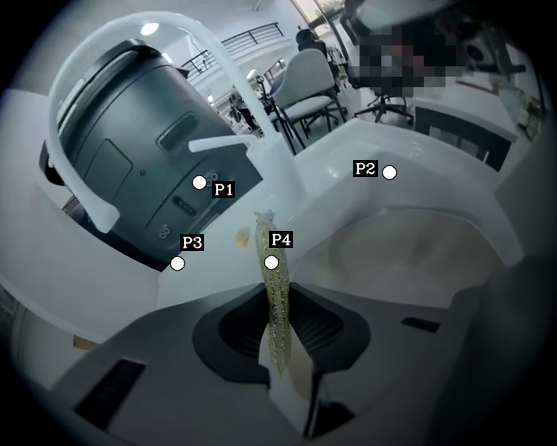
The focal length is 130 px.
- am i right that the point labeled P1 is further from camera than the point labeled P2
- yes
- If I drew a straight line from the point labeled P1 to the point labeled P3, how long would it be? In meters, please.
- 0.234m
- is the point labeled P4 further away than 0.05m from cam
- yes
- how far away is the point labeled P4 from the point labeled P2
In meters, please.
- 0.276m
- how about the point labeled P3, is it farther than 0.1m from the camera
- yes
